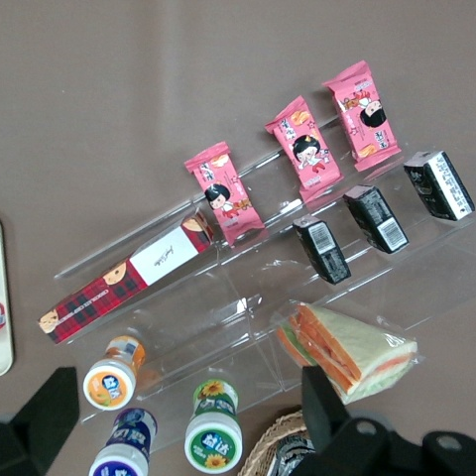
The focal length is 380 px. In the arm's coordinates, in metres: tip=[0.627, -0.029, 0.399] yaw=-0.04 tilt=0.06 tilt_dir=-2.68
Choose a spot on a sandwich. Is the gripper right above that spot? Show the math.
Sandwich: pixel (347, 352)
Spot straight below the gripper: (224, 238)
Offset right in the image ≈ 0.110 m
Offset up in the image ≈ -0.073 m
Image right, in the arm's axes = (cos(yaw), sin(yaw)) = (cos(-0.04), sin(-0.04)) = (0.999, -0.040)
Image up, in the arm's axes = (-sin(yaw), cos(yaw)) = (0.040, 0.999)
Move = offset right · image right + offset up · image up = 0.110 · (0.999, -0.040) + (-0.073) · (0.040, 0.999) = (0.107, -0.077) m
Goal = tip + move = (0.627, -0.029) + (0.107, -0.077) = (0.734, -0.106) m
Distance to move = √(0.107² + (-0.077)²) = 0.132 m
Lined up (within 0.02 m)? 0.132 ≥ 0.02, so no
